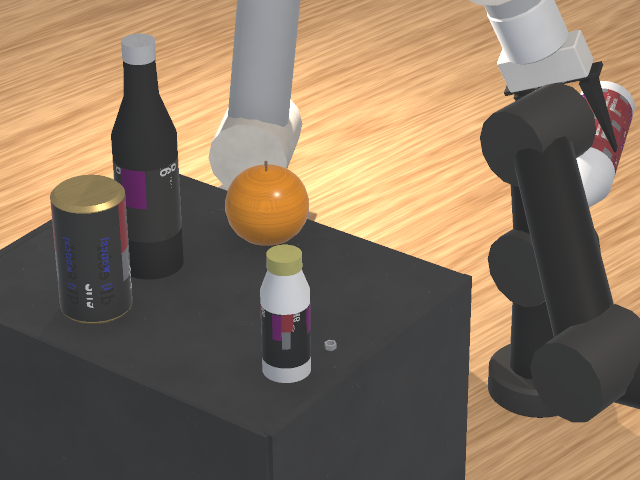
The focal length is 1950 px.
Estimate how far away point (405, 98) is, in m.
2.69
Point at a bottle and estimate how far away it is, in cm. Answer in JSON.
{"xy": [147, 165], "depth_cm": 176.3}
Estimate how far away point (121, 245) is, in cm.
173.1
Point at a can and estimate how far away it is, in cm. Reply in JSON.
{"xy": [91, 248], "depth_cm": 171.3}
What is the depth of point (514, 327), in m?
2.03
